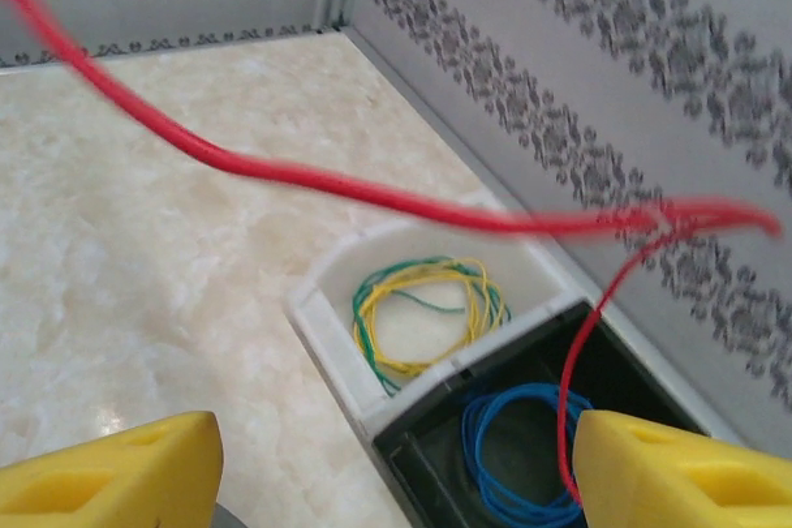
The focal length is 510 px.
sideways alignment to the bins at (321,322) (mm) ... left 53
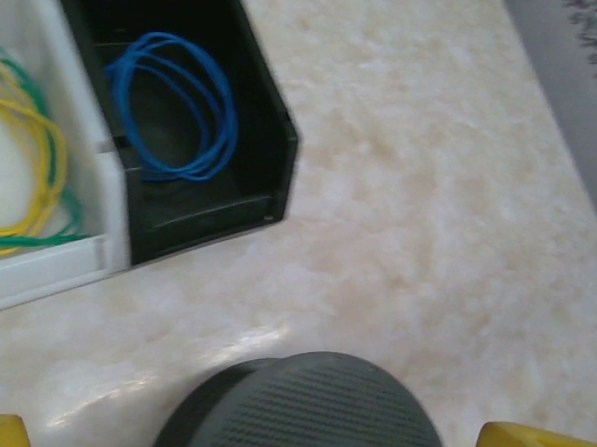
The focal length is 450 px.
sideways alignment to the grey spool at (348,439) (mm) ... right 58
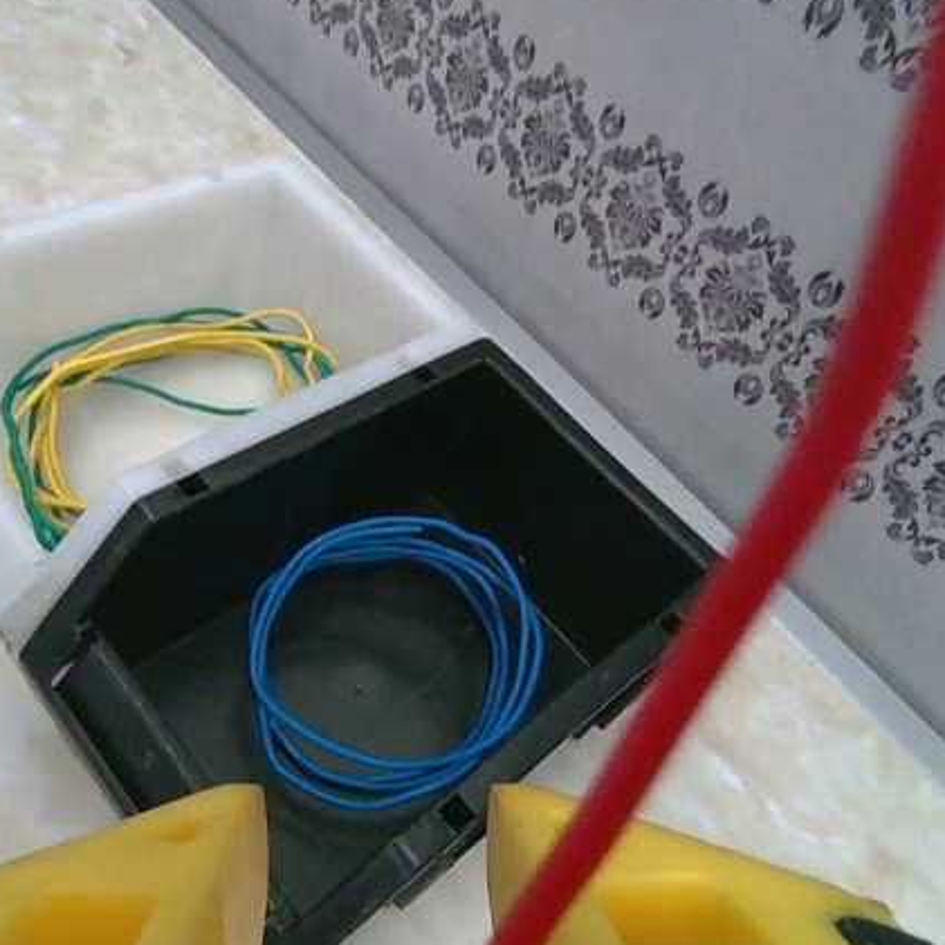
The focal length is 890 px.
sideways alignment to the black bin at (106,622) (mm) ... left 79
